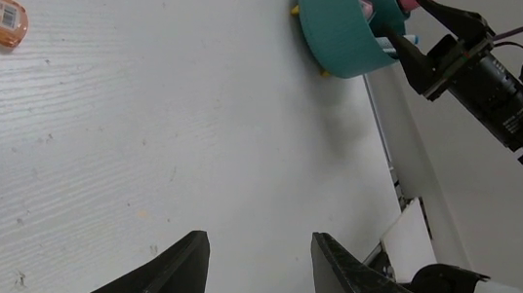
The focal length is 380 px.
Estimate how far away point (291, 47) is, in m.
0.47
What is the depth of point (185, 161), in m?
0.32
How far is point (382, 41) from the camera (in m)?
0.48
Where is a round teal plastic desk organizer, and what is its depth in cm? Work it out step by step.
Pixel: (340, 36)
Edges: (303, 29), (396, 1)
Apparent size = sqrt((396 - 303)^2 + (29 - 1)^2) = 97 px
Real size ≈ 11.2 cm
Depth = focal length * real size / apparent size = 380 * 11.2 / 97 = 43.9 cm
